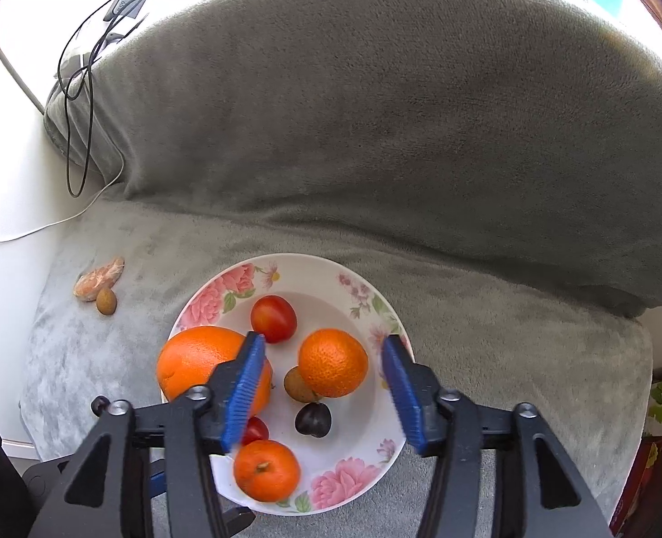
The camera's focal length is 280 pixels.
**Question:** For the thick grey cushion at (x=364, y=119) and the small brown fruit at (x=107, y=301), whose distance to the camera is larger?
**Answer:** The small brown fruit

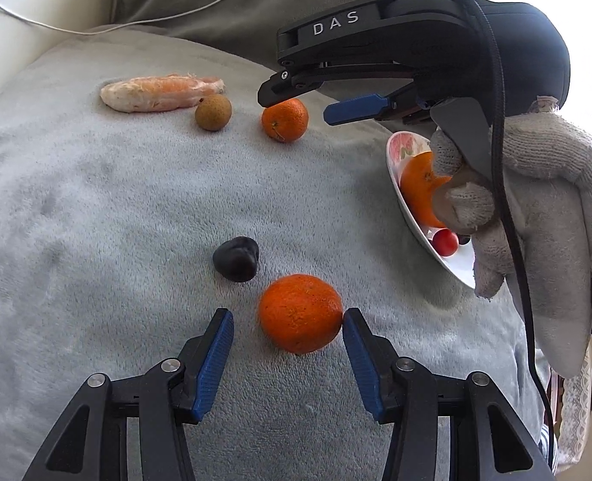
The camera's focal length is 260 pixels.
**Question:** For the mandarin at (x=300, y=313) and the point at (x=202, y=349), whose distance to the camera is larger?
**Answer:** The mandarin at (x=300, y=313)

